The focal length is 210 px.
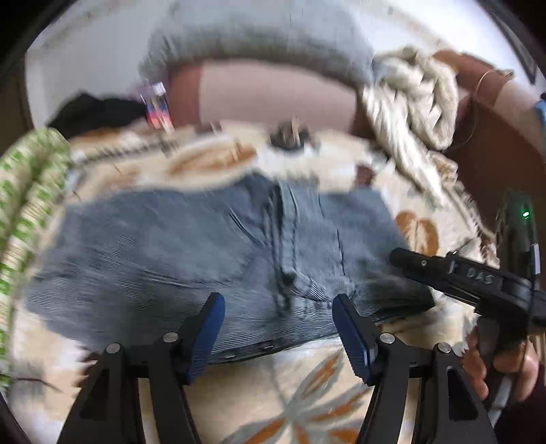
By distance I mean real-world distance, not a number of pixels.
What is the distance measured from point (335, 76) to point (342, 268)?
514 mm

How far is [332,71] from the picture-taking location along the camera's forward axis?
399mm

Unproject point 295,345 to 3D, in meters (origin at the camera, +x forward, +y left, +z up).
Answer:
(0.156, -0.016, -0.086)

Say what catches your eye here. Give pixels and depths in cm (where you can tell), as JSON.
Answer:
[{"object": "crumpled cream blanket", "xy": [413, 102], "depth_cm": 43.1}, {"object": "green-and-white patterned cushion", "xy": [27, 191]}, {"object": "grey pillow", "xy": [259, 44]}, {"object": "bottle", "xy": [157, 106], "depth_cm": 41.1}]

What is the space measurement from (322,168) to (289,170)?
0.07m

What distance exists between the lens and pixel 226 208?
248 millimetres

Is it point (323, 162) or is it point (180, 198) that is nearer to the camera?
point (180, 198)

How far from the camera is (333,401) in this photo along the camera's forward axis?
0.14m

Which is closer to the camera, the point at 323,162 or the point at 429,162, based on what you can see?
the point at 323,162

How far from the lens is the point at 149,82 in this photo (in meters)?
0.37

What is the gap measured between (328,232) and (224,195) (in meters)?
0.13

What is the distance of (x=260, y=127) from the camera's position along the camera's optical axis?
1.440 ft

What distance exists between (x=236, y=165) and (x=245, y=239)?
0.542 feet

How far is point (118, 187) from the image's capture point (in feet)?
0.88

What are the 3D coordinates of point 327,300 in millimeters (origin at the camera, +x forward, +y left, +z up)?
(192, -50, -58)

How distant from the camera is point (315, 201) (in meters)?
0.27

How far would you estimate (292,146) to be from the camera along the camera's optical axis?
377mm

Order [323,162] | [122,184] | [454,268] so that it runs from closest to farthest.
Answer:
[454,268]
[122,184]
[323,162]
